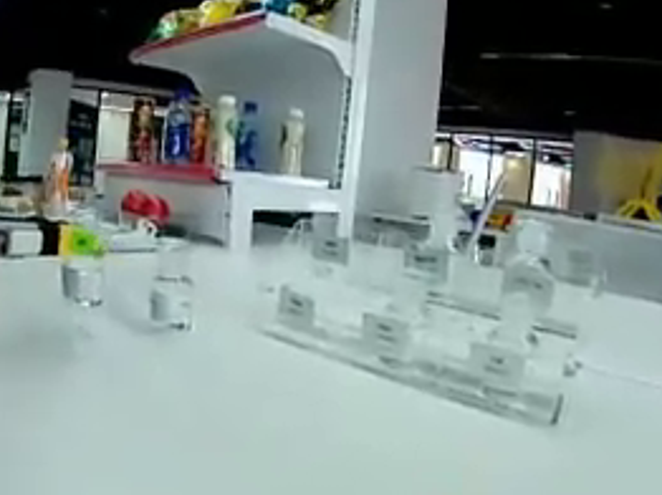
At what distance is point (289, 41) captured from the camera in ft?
4.001

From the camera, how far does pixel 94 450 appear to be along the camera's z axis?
287 millimetres

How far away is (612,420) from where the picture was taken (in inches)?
15.73

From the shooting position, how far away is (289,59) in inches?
52.73

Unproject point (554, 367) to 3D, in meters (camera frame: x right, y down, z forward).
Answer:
(0.182, 0.096, 0.398)

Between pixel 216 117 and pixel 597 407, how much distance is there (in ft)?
3.345

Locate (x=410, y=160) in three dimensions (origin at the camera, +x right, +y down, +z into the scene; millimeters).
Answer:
(550, -604, 3629)

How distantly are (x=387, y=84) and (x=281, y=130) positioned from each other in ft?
7.246

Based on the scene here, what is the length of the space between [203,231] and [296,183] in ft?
0.818

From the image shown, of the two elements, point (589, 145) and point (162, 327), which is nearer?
point (162, 327)

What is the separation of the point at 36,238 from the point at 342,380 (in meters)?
0.294

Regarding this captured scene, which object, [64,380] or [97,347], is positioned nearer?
[64,380]

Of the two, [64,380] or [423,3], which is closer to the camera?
[64,380]

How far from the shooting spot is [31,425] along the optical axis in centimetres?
29.8

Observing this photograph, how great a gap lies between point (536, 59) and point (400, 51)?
92.20 inches

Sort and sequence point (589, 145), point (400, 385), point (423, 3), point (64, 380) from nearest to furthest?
1. point (64, 380)
2. point (400, 385)
3. point (423, 3)
4. point (589, 145)

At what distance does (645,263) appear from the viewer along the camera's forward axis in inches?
42.47

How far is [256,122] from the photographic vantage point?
1504mm

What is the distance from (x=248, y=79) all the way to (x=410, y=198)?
1720 mm

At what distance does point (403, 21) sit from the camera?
11.243 ft

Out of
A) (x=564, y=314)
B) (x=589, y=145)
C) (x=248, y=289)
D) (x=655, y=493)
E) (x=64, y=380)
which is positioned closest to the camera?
(x=655, y=493)

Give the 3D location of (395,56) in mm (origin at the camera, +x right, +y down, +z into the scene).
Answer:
(432, -1279, 3397)

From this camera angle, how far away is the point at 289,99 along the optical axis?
1.425 m
